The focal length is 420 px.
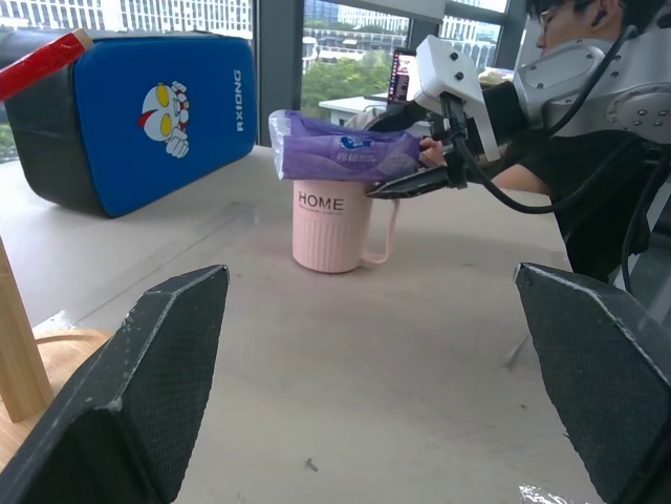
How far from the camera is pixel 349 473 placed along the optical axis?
216 mm

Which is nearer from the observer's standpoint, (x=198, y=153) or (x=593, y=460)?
(x=593, y=460)

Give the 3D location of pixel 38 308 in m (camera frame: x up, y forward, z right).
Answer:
(-0.040, 0.306, -0.225)

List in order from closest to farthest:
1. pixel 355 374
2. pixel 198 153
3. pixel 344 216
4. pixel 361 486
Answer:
pixel 361 486
pixel 355 374
pixel 344 216
pixel 198 153

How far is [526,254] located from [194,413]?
17.24 inches

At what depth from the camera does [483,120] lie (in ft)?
0.950

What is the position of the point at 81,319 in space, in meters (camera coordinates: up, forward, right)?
(-0.048, 0.301, -0.189)

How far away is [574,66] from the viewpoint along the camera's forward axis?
0.995 ft

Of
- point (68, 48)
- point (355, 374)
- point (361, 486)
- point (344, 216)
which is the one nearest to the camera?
point (68, 48)

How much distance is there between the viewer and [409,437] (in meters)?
0.239

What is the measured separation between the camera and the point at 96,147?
1.296 feet

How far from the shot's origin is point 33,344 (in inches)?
7.78

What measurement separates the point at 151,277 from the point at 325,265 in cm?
15.3

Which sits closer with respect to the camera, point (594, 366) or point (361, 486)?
point (594, 366)

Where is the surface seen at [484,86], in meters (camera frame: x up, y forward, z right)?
(0.148, 0.362, 0.129)

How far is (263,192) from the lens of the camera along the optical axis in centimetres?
54.6

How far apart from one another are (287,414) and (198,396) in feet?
0.587

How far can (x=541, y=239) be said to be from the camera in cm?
48.4

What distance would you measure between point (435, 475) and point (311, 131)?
0.785 ft

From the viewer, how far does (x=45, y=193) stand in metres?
0.439

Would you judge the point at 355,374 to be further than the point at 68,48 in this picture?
Yes

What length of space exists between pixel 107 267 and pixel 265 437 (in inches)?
9.17
